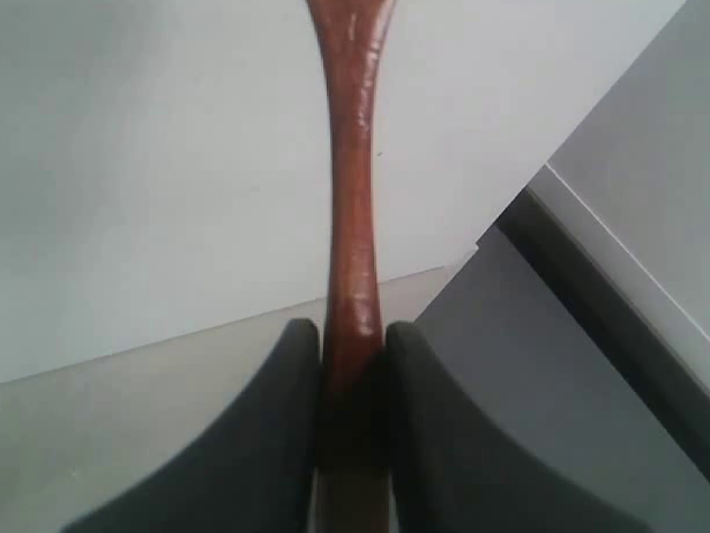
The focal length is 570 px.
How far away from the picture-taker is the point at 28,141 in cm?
25.2

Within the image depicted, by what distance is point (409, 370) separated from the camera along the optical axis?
96 millimetres

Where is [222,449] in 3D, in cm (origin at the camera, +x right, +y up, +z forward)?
(-1.7, -2.4, 7.5)

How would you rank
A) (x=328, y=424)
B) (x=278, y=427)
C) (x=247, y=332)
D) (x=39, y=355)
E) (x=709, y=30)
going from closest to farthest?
(x=278, y=427) → (x=328, y=424) → (x=39, y=355) → (x=247, y=332) → (x=709, y=30)

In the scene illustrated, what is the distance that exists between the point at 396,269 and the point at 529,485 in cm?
53.0

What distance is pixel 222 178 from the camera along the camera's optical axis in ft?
1.111

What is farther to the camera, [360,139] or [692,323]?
[692,323]

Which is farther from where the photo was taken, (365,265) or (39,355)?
(39,355)

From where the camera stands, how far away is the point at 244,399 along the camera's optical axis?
0.089 metres

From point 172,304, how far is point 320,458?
332mm

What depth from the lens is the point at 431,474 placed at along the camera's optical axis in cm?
7.0

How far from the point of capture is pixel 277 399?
0.289ft

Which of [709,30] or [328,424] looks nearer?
[328,424]

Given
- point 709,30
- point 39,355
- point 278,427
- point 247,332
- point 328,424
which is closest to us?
point 278,427

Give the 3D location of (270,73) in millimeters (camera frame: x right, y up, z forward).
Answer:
(-44, 102, 296)

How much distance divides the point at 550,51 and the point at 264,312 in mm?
314

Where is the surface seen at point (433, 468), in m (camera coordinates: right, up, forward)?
(0.010, -0.025, 0.071)

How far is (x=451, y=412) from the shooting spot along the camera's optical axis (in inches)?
3.35

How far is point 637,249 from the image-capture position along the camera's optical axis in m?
0.896

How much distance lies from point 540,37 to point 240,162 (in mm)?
237

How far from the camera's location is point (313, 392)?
3.97 inches

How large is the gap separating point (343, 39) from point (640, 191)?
2.867 feet

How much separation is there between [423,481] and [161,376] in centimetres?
46.0
